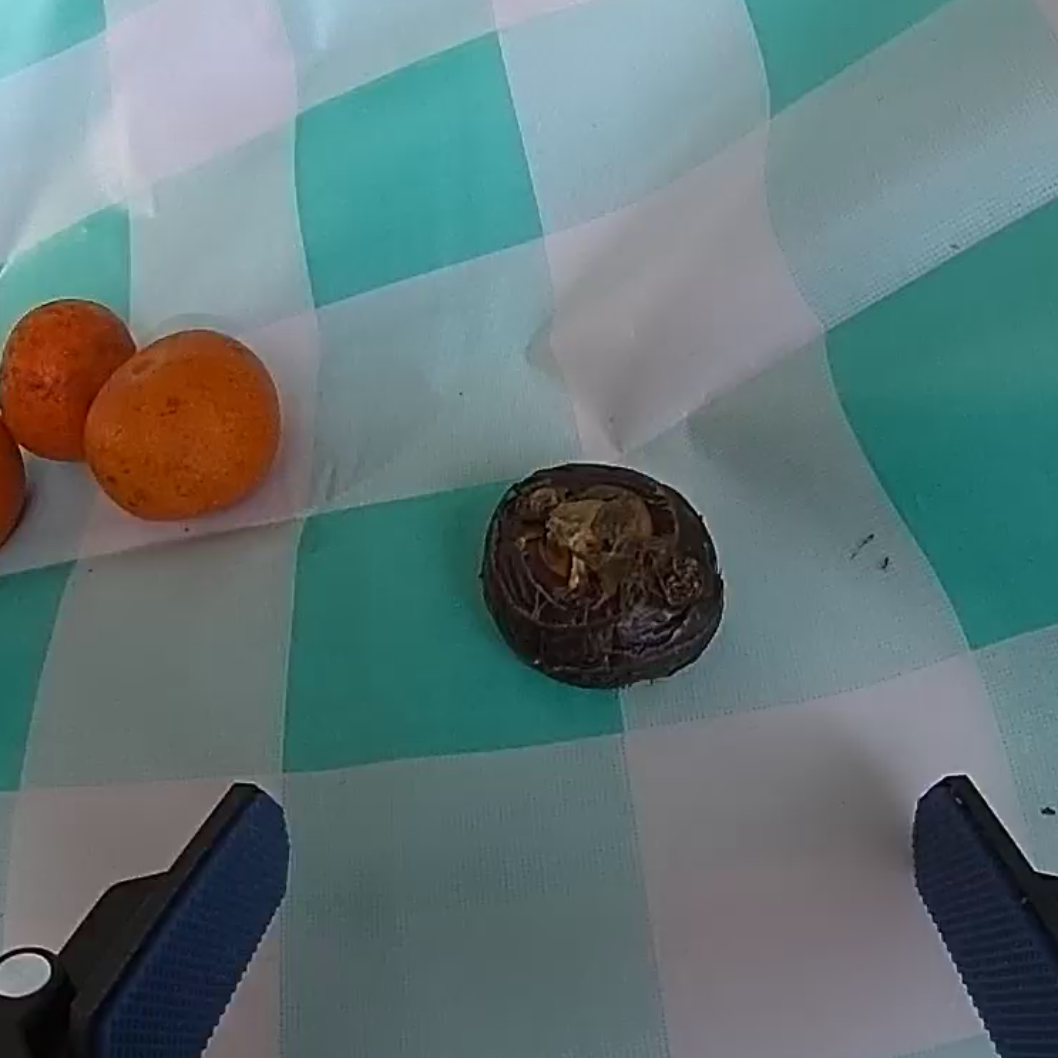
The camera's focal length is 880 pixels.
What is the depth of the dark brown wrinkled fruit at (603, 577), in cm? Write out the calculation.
Physical size ≈ 3.8 cm
Edges: (480, 577), (722, 577)
Apparent size = 722 - 480 = 242 px
Distance from the camera = focal length × physical size / apparent size = 880 × 3.8 / 242 = 13.8 cm
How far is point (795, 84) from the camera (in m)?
0.15
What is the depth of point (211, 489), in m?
0.16
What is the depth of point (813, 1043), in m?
0.10
